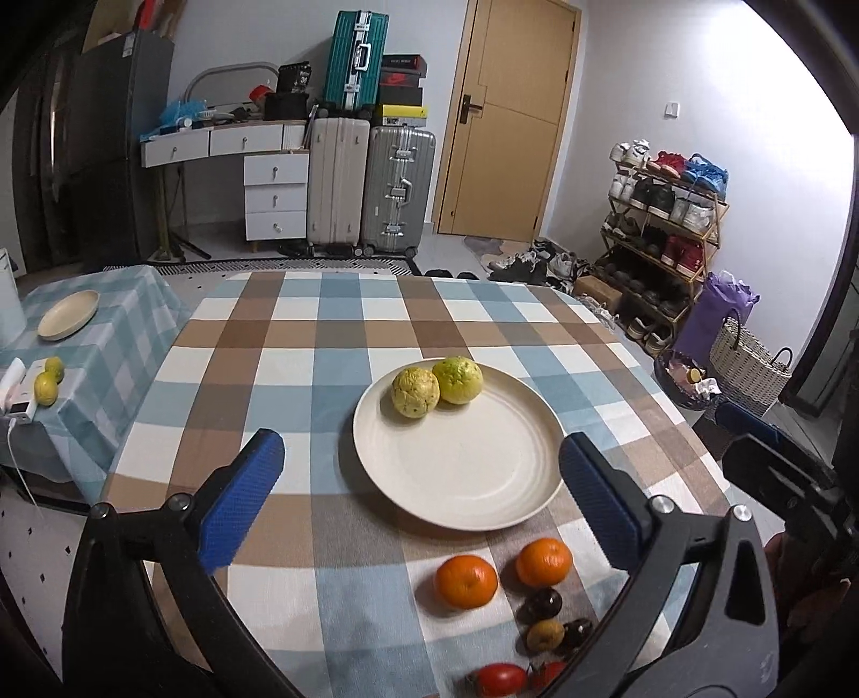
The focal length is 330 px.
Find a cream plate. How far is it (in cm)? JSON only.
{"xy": [475, 466], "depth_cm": 32.3}
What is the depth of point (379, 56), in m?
1.346
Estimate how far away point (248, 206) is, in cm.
169.7
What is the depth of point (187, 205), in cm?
196.5
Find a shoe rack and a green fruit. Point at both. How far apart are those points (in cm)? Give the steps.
Shoe rack: pixel (672, 226), depth ≈ 141.9 cm
Green fruit: pixel (460, 376), depth ≈ 36.6 cm
Difference in the image plane ≈ 155.6 cm
Depth difference = 141.9 - 36.6 = 105.3 cm
Total distance = √(difference in the image plane² + depth difference²) = √(155.6² + 105.3²) = 187.9 cm
